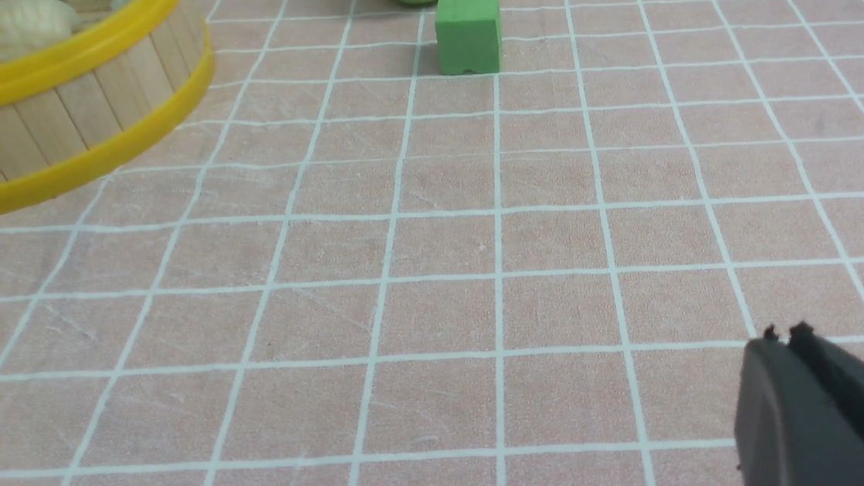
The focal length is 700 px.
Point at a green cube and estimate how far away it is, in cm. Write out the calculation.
Pixel: (467, 32)
Endpoints: (436, 34), (500, 31)
Span in the image = √((500 - 436)² + (34 - 31)²) = 64 px
Actual span ≈ 3.6 cm
Distance from the camera = focal length × actual span / span in the image = 700 × 3.6 / 64 = 39.4 cm
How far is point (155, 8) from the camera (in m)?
0.356
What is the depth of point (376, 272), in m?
0.299
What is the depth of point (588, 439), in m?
0.239
